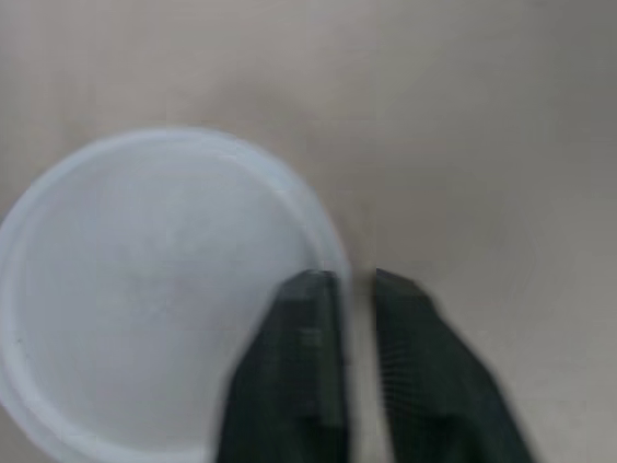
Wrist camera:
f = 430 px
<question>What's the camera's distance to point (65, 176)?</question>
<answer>98 mm</answer>
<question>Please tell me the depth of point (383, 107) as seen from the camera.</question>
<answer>98 mm</answer>
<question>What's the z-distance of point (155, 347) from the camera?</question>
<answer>98 mm</answer>
